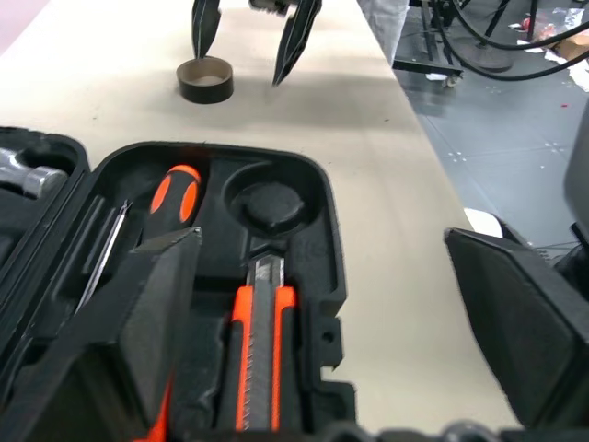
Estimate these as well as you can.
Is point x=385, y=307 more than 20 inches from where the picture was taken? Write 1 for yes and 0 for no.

0

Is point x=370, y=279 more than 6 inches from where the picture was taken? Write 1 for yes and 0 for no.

1

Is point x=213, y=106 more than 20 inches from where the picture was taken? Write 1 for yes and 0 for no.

0

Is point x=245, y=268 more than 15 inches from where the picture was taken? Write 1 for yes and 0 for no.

0

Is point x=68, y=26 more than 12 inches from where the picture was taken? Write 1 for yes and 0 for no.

1

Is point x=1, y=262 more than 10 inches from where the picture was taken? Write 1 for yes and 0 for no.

0

